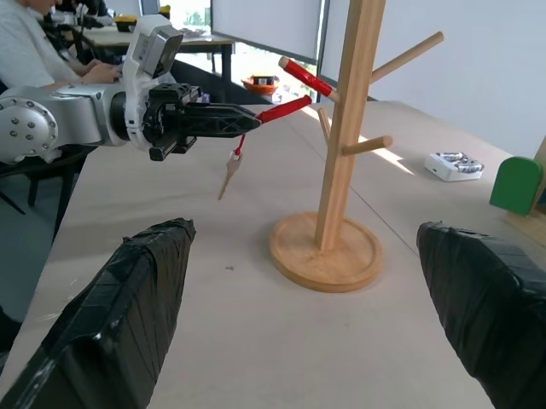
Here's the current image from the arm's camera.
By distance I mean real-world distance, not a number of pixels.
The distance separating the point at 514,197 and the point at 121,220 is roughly 504 mm.
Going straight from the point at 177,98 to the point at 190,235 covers 251 mm.
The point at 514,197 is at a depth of 433 mm.
